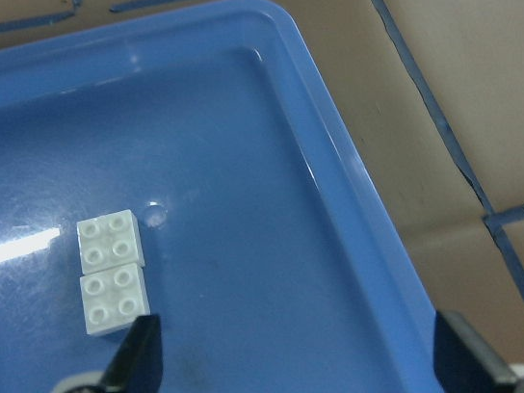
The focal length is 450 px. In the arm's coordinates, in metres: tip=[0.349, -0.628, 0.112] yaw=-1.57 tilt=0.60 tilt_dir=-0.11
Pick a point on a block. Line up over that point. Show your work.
Block: at (113, 292)
Spot straight below the gripper: (271, 352)
Error right in the picture ≈ -0.089 m
Error up in the picture ≈ 0.030 m
Picture right, in the arm's axes = (cos(yaw), sin(yaw)) = (cos(-1.57), sin(-1.57)) = (0.001, -1.000)
Picture up, in the arm's axes = (-sin(yaw), cos(yaw)) = (1.000, 0.001)
Move = error right * picture right + error up * picture up = -0.089 * (0.001, -1.000) + 0.030 * (1.000, 0.001) = (0.030, 0.089) m
Target = tip + move = (0.349, -0.628) + (0.030, 0.089) = (0.379, -0.539) m
Length of the move = sqrt(0.030^2 + 0.089^2) = 0.094 m
Lined up before the move (within 0.02 m)? 0.094 >= 0.02, so no
